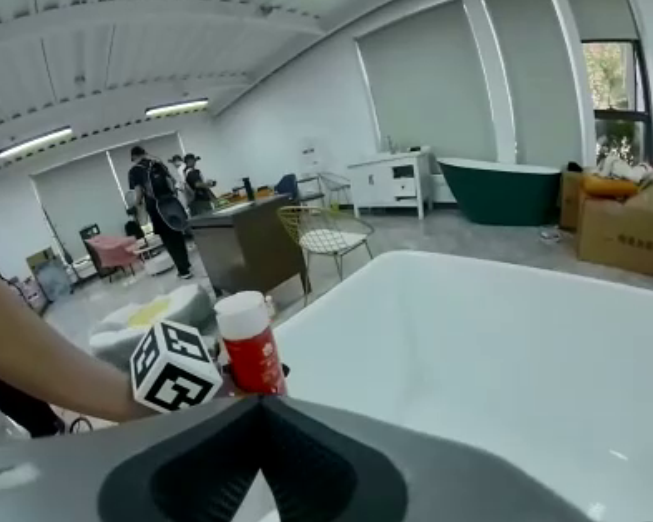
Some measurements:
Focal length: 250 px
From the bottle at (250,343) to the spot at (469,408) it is 90 centimetres.
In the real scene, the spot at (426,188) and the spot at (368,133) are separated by 114 centimetres, point to point.
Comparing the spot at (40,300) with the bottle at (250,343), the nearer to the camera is the bottle at (250,343).
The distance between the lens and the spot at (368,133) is 345 centimetres.
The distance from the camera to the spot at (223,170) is 526 centimetres.
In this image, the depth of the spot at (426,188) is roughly 308 centimetres.
